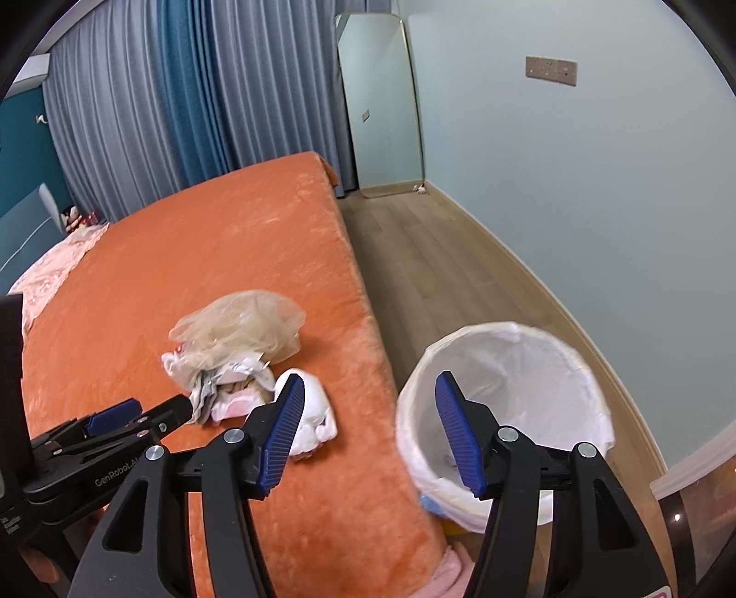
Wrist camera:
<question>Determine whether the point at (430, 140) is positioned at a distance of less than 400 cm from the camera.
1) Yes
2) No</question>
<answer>1</answer>
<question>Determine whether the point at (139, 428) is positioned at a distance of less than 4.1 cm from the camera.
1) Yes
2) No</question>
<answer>2</answer>
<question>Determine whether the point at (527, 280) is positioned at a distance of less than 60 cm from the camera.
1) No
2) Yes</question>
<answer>1</answer>
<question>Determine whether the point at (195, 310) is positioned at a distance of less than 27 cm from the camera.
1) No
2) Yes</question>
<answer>1</answer>
